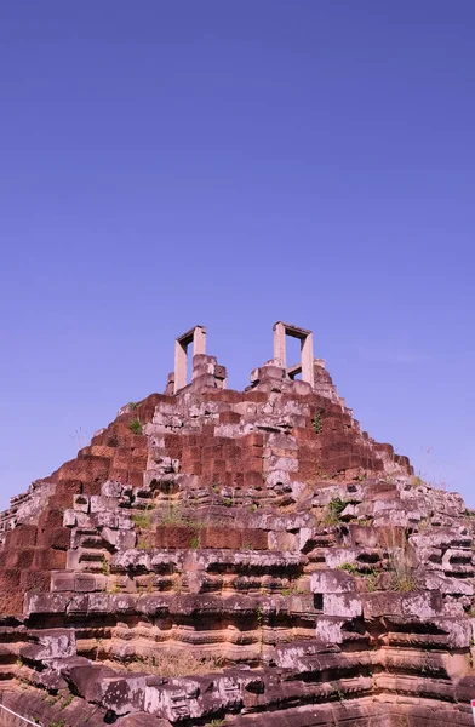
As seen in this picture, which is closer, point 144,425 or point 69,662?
point 69,662

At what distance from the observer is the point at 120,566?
11.7 m

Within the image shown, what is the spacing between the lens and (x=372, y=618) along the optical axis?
29.3ft

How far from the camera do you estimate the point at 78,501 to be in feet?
41.0

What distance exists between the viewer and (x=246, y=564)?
11.1m

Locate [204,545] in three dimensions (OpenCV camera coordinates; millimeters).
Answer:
(-588, 3220, 11586)

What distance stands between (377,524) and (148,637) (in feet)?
13.8

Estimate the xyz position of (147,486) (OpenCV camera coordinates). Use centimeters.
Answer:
(-186, 253, 1352)

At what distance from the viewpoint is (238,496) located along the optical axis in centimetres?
1325

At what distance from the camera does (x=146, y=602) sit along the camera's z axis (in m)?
10.9

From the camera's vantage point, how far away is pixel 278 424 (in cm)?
1480

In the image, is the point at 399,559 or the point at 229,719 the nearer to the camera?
the point at 229,719

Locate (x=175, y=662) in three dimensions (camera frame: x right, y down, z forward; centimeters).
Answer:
(-88, 419, 920)

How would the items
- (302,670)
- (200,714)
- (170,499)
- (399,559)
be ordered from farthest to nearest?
(170,499), (399,559), (302,670), (200,714)

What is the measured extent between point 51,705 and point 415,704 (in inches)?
180

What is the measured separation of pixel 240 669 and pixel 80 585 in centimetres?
449

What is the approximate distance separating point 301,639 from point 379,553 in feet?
6.74

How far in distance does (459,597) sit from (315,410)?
6576 millimetres

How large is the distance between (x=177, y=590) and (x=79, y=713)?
12.5 feet

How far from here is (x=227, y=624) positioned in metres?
10.5

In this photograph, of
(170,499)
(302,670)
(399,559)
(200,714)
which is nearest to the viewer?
(200,714)

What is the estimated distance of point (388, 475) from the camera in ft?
44.0

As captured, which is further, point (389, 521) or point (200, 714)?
point (389, 521)
